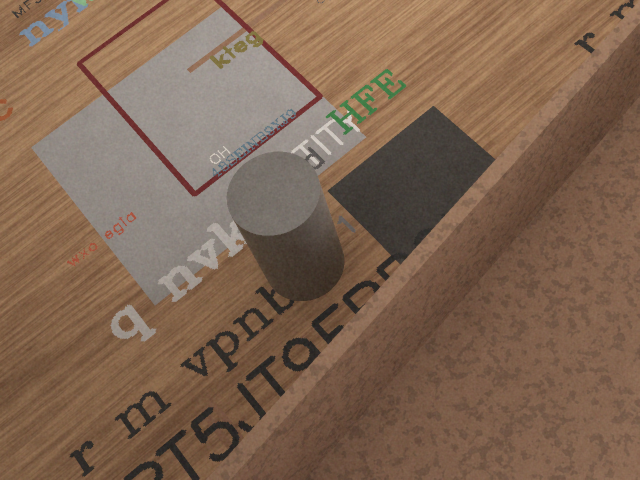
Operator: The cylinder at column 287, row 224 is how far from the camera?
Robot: 32.0 centimeters
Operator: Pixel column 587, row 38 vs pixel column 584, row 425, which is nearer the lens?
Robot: pixel column 584, row 425
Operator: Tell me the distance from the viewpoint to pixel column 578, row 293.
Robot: 35.5 centimeters
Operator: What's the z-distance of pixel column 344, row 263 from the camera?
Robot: 38.4 centimeters
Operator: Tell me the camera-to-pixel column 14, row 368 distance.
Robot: 38.8 centimeters
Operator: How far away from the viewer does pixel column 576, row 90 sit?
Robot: 31.3 centimeters
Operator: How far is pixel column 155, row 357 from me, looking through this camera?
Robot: 37.9 centimeters
